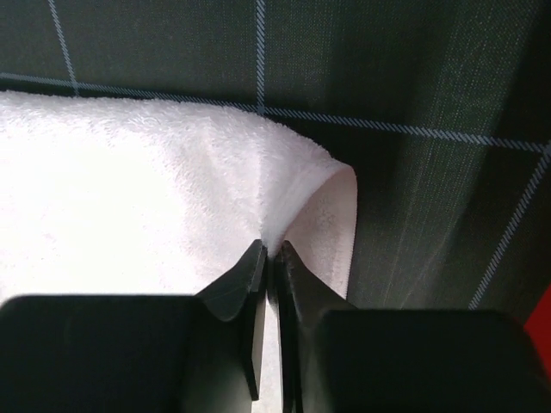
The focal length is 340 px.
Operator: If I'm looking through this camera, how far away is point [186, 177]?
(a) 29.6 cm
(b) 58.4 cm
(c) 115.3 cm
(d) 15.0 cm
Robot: (d) 15.0 cm
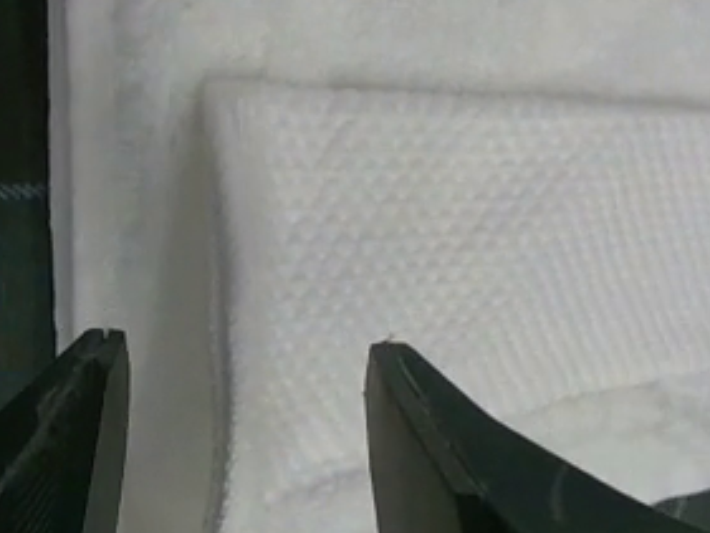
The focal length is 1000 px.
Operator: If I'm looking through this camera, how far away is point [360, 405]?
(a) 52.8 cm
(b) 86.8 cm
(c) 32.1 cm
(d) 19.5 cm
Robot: (d) 19.5 cm
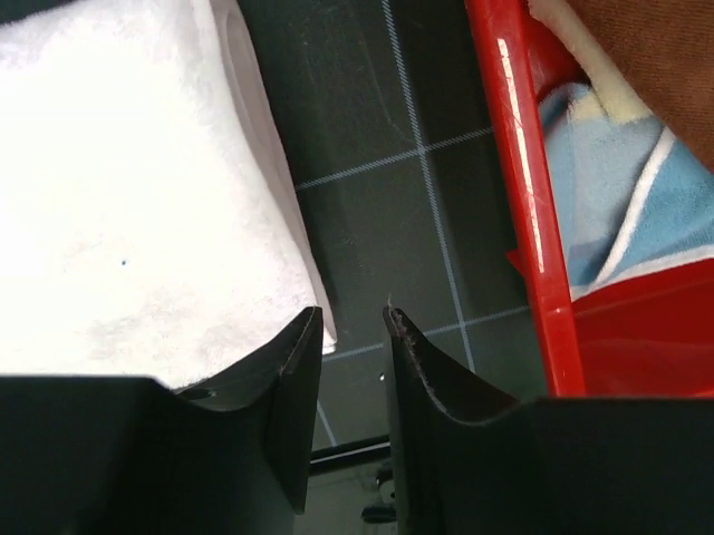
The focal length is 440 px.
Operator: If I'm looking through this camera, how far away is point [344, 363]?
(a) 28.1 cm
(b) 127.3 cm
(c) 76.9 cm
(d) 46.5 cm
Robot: (a) 28.1 cm
